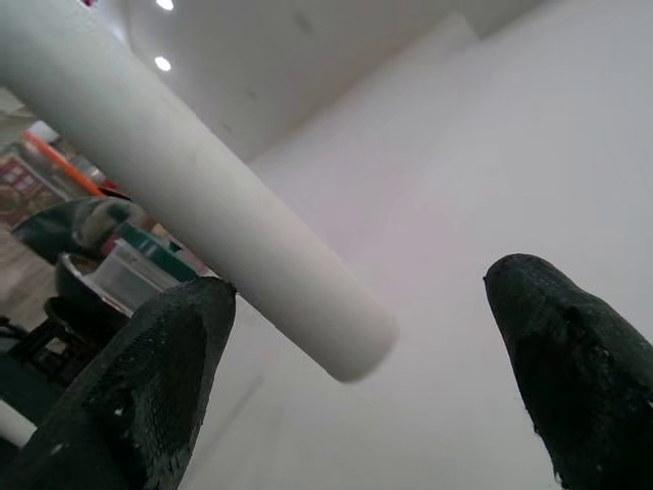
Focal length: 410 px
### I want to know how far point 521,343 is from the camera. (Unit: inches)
3.3 in.

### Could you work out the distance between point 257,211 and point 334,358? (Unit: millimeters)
40 mm.

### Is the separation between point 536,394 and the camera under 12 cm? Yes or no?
Yes.

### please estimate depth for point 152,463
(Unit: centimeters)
6.4 cm.

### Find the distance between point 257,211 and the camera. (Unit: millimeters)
92 mm.

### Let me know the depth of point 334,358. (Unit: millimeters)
101 mm.

